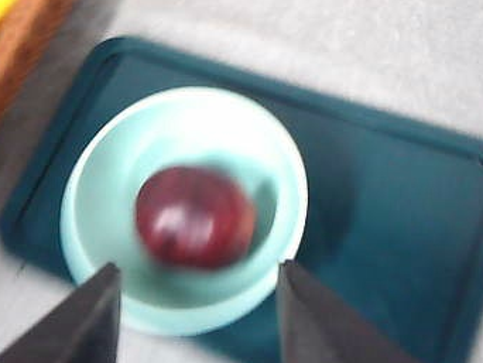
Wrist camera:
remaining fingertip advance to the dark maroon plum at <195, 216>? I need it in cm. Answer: 16.5
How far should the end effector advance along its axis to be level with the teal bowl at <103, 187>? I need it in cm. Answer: 20.1
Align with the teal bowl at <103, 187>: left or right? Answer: left
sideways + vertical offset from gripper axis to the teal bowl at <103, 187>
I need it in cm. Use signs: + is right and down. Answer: -5.0, 8.0
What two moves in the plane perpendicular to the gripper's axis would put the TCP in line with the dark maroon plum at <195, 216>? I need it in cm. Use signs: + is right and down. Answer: -0.1, 7.8
